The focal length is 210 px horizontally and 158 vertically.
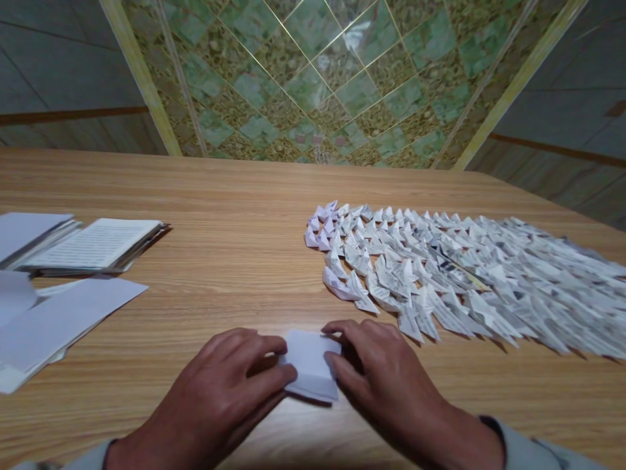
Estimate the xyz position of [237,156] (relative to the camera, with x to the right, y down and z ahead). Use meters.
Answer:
(-0.760, -1.041, 2.049)

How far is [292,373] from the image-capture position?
19.3 cm

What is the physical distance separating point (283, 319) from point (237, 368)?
116 mm

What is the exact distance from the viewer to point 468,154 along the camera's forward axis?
2127 mm

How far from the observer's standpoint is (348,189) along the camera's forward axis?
2.305 ft

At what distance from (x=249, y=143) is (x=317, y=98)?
0.804 m

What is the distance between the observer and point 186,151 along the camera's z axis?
210.8cm

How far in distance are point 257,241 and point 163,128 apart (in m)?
2.360

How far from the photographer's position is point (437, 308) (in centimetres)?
29.7

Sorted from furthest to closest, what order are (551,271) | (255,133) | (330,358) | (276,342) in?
1. (255,133)
2. (551,271)
3. (330,358)
4. (276,342)

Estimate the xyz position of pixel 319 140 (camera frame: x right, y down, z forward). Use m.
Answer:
(0.063, -1.217, 1.970)

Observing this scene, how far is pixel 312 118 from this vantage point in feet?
5.896

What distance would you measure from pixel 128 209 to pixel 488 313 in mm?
758

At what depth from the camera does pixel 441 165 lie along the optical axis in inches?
88.33

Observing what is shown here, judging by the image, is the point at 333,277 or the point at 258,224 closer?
the point at 333,277

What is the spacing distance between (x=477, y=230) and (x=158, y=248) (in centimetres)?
68.9

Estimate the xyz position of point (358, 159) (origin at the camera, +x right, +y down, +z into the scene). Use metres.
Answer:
(0.482, -1.057, 2.143)

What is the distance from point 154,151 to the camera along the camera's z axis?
197.1 centimetres

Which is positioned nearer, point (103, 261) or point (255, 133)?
point (103, 261)

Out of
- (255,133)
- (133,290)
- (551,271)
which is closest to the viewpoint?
(133,290)

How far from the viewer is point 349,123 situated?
6.155 ft

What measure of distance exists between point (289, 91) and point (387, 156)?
3.931ft

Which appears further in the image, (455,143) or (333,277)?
(455,143)
